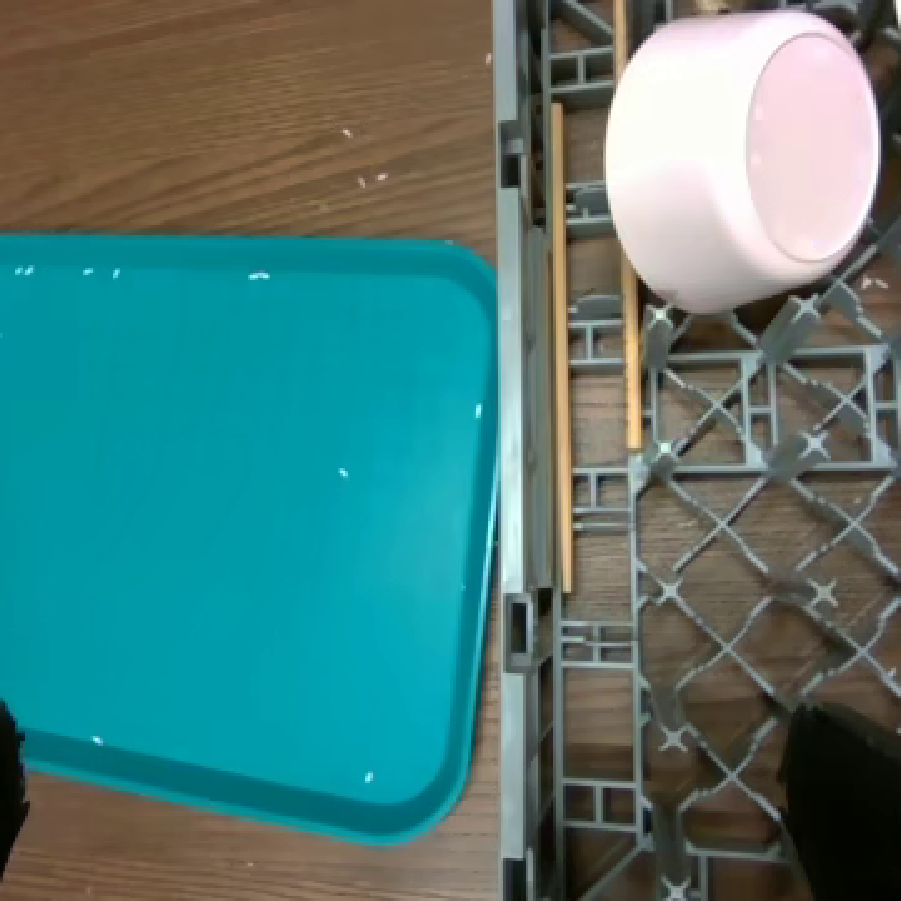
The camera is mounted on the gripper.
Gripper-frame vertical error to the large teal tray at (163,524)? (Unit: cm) Down 15.8 cm.
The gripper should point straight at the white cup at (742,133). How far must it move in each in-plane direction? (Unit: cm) Right 11.5 cm and up 5.4 cm.
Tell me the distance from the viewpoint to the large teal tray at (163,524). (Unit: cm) 45.6 cm.
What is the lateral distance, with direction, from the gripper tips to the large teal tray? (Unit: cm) Left 13.7 cm.
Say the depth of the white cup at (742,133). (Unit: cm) 27.7 cm.
